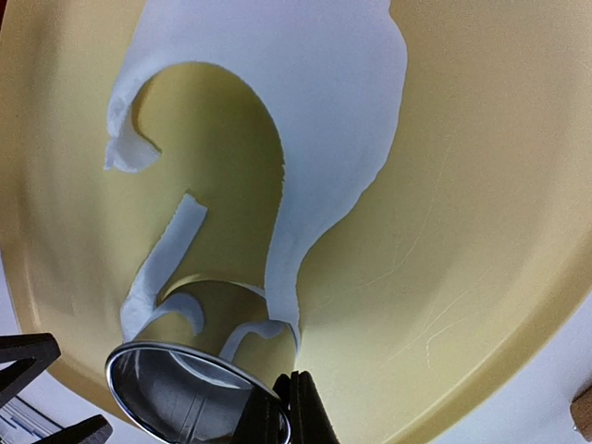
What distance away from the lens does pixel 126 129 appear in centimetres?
8.4

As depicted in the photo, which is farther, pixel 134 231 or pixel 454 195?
pixel 134 231

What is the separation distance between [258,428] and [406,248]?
0.064 meters

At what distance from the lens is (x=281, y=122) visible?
0.072 metres

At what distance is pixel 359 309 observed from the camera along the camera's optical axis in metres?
0.102

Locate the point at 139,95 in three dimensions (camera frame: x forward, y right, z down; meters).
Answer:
(0.082, -0.045, -0.038)

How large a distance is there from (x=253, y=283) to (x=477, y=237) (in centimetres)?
7.3

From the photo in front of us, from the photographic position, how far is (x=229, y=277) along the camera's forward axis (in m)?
0.104

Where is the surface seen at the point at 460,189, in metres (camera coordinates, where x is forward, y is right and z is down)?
(0.081, 0.048, -0.009)

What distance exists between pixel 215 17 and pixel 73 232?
9.7cm

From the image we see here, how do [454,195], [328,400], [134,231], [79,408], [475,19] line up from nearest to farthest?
[475,19]
[454,195]
[134,231]
[328,400]
[79,408]

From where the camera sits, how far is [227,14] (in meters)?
0.064

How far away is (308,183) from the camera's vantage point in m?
0.080

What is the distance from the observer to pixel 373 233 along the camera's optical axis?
0.090 m

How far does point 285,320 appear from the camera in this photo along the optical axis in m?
0.104

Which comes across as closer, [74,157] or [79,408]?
[74,157]

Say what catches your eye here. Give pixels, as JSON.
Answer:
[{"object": "ring cutter", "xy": [185, 388]}]

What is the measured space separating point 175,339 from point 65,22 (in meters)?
0.108
